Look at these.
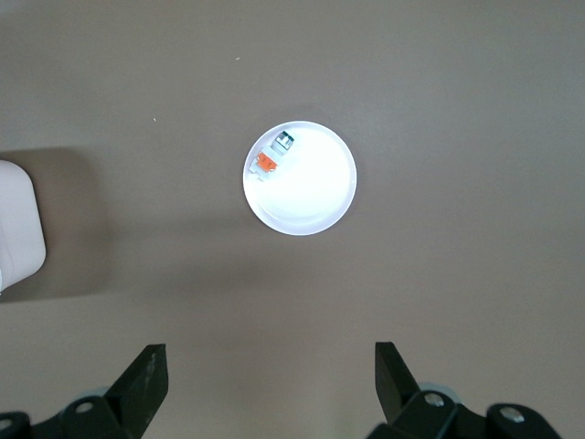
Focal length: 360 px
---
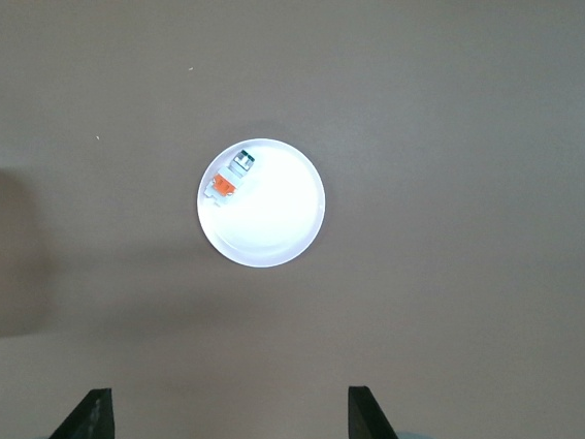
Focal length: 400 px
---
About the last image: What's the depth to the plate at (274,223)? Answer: 59.6 centimeters.
